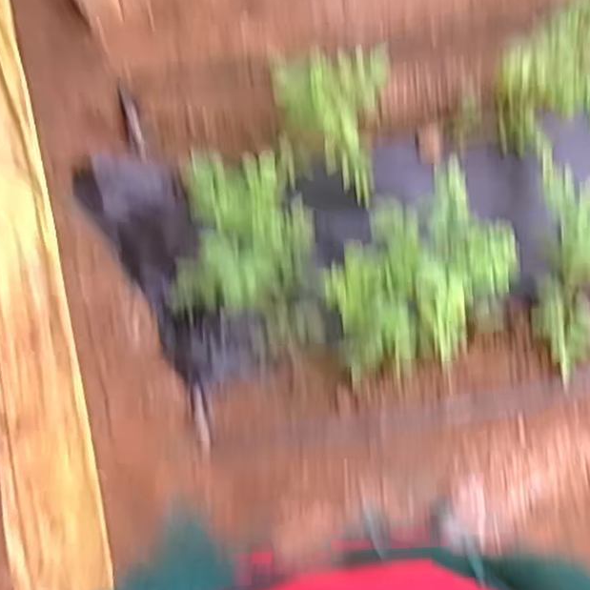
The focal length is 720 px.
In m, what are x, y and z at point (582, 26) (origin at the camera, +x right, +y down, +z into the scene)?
(0.486, -0.454, 1.203)

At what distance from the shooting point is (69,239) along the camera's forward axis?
137.8 centimetres

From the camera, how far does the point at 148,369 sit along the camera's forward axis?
50.38 inches

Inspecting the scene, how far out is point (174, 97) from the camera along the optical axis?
1.47 meters

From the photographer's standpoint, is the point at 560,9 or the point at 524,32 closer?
the point at 560,9

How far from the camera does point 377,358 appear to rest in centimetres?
129.5

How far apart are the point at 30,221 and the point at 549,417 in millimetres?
1018

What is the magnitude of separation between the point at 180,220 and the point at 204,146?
16.5cm

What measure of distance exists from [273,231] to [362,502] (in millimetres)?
494

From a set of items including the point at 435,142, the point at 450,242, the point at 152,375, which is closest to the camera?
the point at 450,242

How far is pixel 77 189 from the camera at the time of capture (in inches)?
55.34

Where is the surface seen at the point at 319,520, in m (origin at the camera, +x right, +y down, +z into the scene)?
(0.042, 0.380, 1.214)

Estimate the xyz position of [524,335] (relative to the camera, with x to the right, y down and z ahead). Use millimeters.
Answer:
(416, 73, 1292)

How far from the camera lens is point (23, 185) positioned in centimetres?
140.1

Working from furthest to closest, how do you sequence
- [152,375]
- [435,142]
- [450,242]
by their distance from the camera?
[435,142], [152,375], [450,242]

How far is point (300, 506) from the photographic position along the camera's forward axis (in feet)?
4.03

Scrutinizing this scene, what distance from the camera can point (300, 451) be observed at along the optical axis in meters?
1.26

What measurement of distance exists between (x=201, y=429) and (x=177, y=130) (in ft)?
1.97

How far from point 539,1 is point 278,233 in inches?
29.00

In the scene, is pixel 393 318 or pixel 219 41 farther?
pixel 219 41

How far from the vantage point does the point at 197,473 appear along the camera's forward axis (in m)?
1.24

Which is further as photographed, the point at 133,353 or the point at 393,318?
the point at 133,353

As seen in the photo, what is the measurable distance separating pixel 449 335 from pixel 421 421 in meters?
0.17
